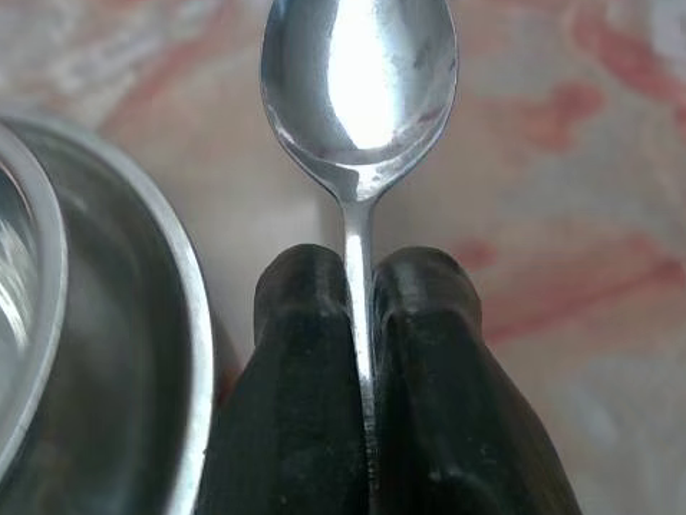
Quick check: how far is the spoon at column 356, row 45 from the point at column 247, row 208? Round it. 8 centimetres
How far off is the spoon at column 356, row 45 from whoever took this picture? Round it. 12 centimetres
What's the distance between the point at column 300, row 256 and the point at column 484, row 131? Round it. 13 centimetres
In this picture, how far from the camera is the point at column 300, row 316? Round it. 8 centimetres
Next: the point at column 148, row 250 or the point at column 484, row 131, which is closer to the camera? the point at column 148, row 250
